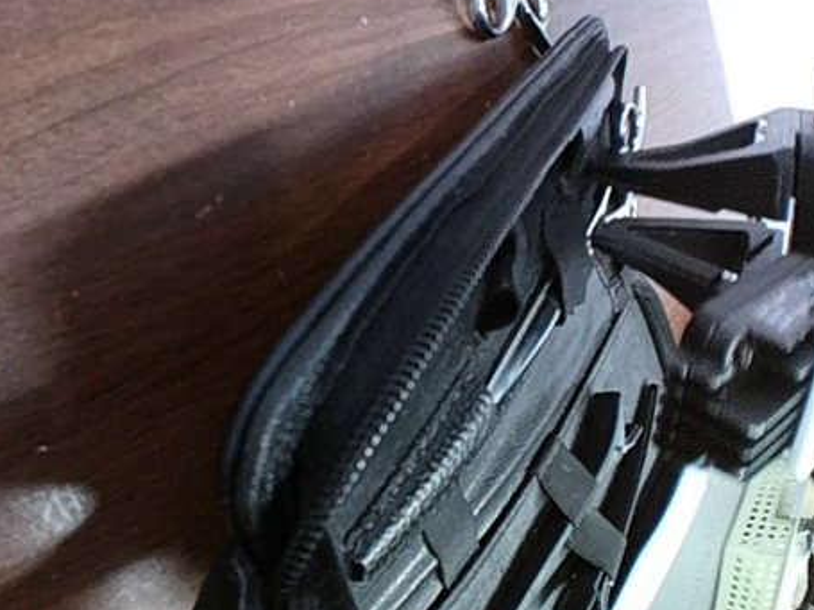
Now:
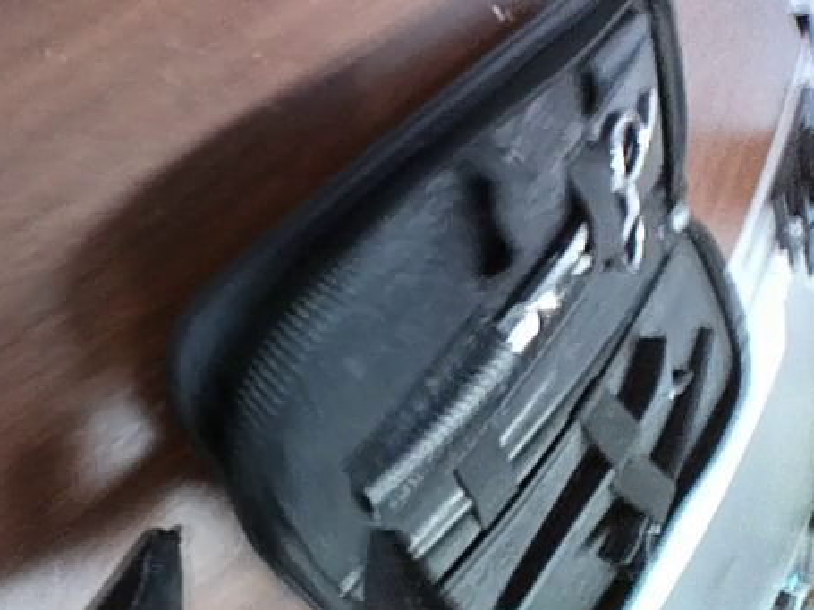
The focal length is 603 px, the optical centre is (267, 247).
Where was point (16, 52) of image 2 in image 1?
[264, 90]
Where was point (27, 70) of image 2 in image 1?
[270, 109]
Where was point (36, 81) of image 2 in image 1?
[276, 122]
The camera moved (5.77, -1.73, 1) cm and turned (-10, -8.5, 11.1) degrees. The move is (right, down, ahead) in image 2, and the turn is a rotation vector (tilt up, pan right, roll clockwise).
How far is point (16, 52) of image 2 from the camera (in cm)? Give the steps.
Same point in image 1: (264, 90)
Lens distortion: too large to triangulate
Depth ~ 10.6 cm
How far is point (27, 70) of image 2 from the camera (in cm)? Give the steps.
Same point in image 1: (270, 109)
Lens distortion: too large to triangulate
Depth ~ 10.8 cm
